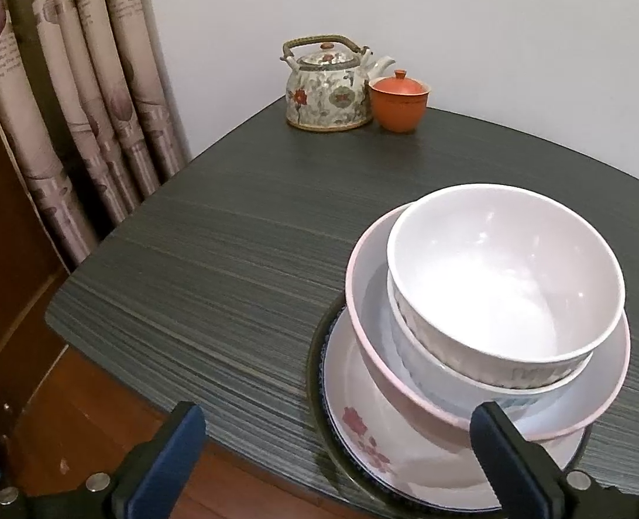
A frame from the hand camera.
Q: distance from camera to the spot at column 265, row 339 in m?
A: 0.242 metres
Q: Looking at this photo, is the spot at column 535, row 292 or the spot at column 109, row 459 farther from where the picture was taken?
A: the spot at column 109, row 459
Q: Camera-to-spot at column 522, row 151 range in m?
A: 0.448 metres
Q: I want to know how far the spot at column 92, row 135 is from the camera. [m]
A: 0.640 metres
